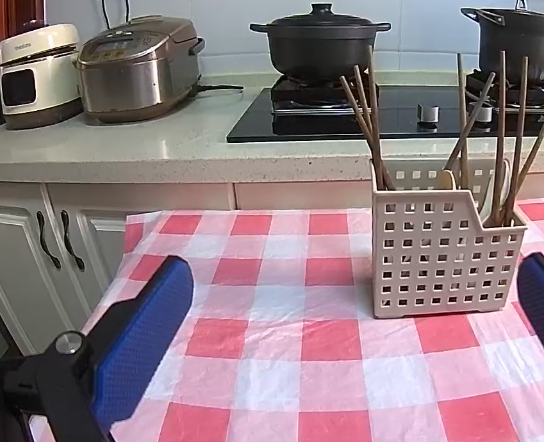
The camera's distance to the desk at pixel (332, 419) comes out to 0.294 m.
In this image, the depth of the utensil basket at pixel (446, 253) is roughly 0.338 m.
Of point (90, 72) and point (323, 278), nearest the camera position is point (323, 278).
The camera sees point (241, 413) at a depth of 0.309 m.
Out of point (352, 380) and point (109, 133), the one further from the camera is point (109, 133).
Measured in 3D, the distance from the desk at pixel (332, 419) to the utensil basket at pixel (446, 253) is 0.181 m.
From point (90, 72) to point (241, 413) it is 0.738 m.
